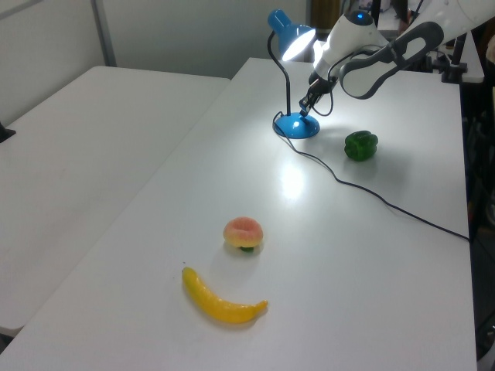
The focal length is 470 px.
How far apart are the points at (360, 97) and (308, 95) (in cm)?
21.3
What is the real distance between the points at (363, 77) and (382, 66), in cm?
4.8
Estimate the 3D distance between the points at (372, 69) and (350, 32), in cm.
12.1
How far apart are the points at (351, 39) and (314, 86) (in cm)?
18.4
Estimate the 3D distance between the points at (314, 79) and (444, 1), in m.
0.390
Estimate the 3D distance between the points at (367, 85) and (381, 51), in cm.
8.2
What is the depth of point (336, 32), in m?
1.140
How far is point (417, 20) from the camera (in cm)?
99.3
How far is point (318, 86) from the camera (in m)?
1.273
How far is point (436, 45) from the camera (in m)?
0.984
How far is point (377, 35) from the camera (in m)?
1.128
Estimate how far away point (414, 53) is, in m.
1.006
